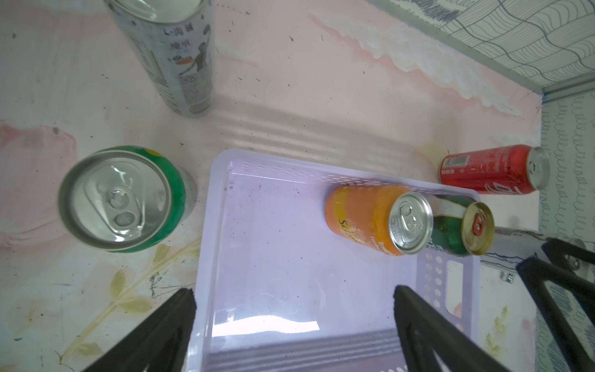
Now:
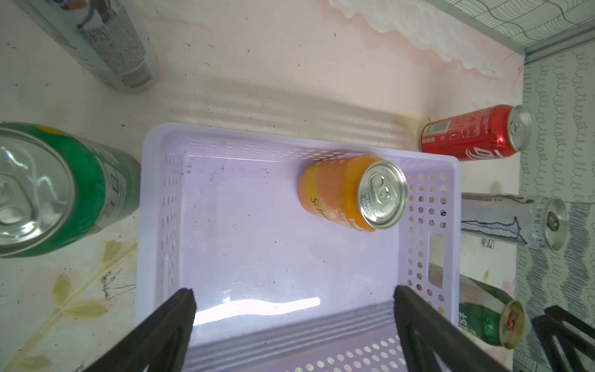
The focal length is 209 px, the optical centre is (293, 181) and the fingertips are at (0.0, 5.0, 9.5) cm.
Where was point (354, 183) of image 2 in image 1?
[385, 210]
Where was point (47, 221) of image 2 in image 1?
[148, 225]
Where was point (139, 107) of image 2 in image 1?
[196, 129]
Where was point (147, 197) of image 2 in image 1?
[211, 211]
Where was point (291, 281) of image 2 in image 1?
[313, 297]
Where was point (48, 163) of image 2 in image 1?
[154, 179]
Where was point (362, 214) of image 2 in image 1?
[392, 239]
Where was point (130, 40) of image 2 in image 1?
[207, 80]
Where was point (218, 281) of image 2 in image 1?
[248, 290]
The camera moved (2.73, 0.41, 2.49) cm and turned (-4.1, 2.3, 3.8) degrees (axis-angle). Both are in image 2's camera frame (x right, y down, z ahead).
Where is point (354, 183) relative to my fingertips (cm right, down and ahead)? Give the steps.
In image 1: (385, 210)
Lens distortion: small
Corrected for the turn = (385, 210) rotated by (4.1, -2.3, -3.8) degrees = (376, 189)
Shift in x = 376 - 354 = 22 px
Pixels from centre = 376 - 293 = 83 px
Depth = (focal length · move right - pixels from centre · move ahead) / shift = (209 · 2.73 - 83 · 2.49) / 22 = (570.57 - 206.67) / 22 = 363.9 / 22 = 16.5 cm
Right of the camera = (x - centre x) · depth / focal length = (354 - 293) · 16.5 / 209 = 4.8 cm
Down from the camera = (y - centre y) · depth / focal length = (183 - 181) · 16.5 / 209 = 0.2 cm
From the fingertips = (right, down, depth) - fingertips = (4.8, 0.2, 16.5) - (0.0, 5.0, 9.5) = (4.8, -4.8, 7.0) cm
Between the fingers? no
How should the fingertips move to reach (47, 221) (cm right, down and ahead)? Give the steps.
In image 1: (148, 225)
Lens distortion: small
Corrected for the turn = (148, 225) rotated by (4.1, -2.3, -3.8) degrees = (140, 221)
Shift in x = 140 - 47 = 93 px
Pixels from centre = 140 - 293 = -153 px
Depth = (focal length · move right - pixels from centre · move ahead) / shift = (209 · 2.73 - (-153) · 2.49) / 93 = (570.57 - (-380.97)) / 93 = 951.54 / 93 = 10.2 cm
Right of the camera = (x - centre x) · depth / focal length = (47 - 293) · 10.2 / 209 = -12.0 cm
Down from the camera = (y - centre y) · depth / focal length = (221 - 181) · 10.2 / 209 = 2.0 cm
From the fingertips = (right, down, depth) - fingertips = (-12.0, 2.0, 10.2) - (0.0, 5.0, 9.5) = (-12.0, -3.0, 0.7) cm
Between the fingers? no
